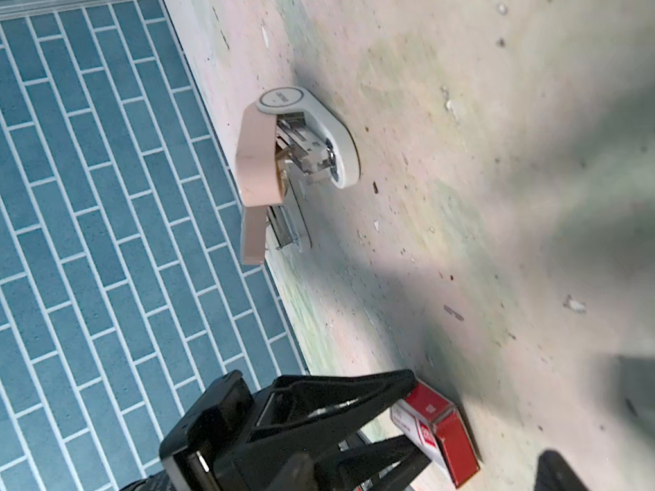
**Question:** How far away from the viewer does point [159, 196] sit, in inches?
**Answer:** 33.3 in

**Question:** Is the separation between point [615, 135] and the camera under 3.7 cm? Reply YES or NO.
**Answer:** NO

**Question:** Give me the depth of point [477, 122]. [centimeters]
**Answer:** 10.0 cm

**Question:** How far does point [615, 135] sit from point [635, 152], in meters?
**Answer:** 0.005 m

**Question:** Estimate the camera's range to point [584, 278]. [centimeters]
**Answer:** 8.4 cm

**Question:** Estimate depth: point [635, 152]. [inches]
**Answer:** 2.5 in

